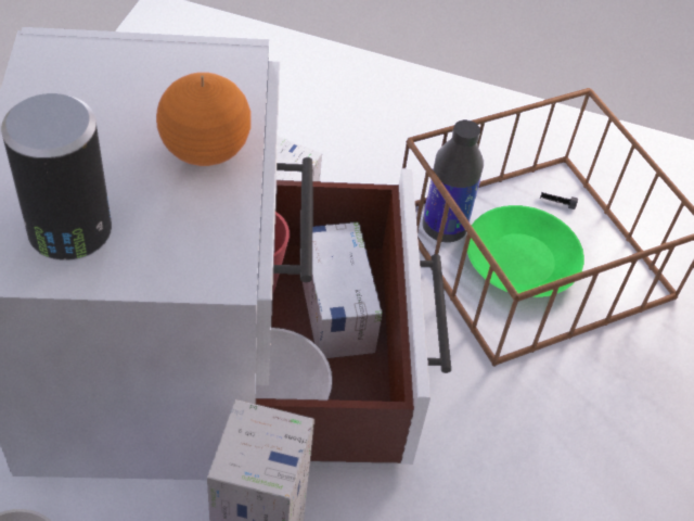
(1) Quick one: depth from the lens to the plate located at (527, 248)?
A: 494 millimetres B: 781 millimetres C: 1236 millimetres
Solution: C
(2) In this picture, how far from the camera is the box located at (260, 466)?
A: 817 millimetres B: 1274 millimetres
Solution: A
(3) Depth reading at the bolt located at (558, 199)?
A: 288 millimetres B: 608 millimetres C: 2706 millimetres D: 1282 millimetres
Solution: D
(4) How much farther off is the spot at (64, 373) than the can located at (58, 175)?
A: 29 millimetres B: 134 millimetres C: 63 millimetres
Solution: B
